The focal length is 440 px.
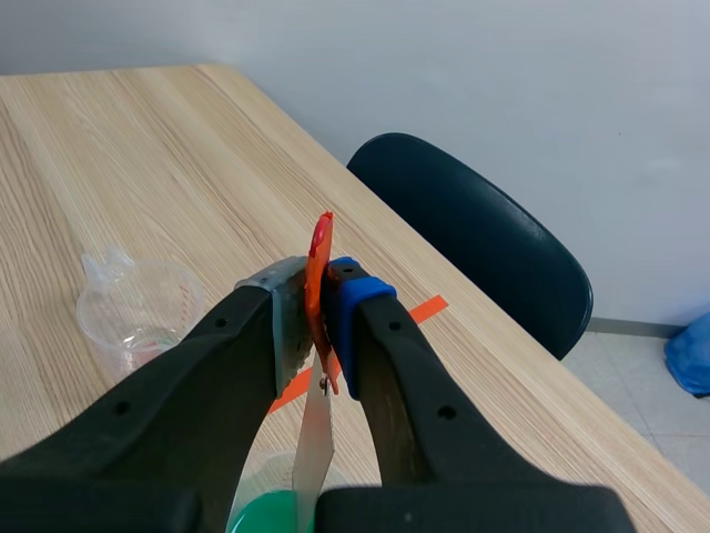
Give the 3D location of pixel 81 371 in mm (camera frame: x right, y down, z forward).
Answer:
(-248, 95, 379)

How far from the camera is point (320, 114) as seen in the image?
0.932 meters

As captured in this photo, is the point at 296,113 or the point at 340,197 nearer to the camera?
the point at 340,197

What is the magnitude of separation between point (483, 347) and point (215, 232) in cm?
35.4

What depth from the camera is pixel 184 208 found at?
549mm

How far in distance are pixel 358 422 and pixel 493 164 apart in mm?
827

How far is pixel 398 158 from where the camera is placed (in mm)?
682

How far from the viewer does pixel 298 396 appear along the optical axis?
0.415 metres

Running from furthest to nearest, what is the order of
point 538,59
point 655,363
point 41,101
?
point 655,363
point 538,59
point 41,101

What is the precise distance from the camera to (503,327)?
0.552m

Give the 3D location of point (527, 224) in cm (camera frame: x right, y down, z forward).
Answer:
(23.0, -5.5, 60.3)

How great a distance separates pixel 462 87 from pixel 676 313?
1318 millimetres

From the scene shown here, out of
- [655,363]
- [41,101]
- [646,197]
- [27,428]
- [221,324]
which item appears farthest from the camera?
[655,363]

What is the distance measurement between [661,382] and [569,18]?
139.7cm

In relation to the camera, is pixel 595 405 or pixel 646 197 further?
pixel 646 197

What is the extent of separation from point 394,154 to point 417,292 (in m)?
0.245

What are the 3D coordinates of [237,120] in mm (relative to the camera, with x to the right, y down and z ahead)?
(-207, -240, 721)

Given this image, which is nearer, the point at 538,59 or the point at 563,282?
the point at 563,282

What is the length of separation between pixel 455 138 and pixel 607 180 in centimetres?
45.0

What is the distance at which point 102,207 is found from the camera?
51.6cm

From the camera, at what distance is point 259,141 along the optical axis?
69.4 centimetres

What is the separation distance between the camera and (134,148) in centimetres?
60.4

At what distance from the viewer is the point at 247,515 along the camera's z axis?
310 millimetres
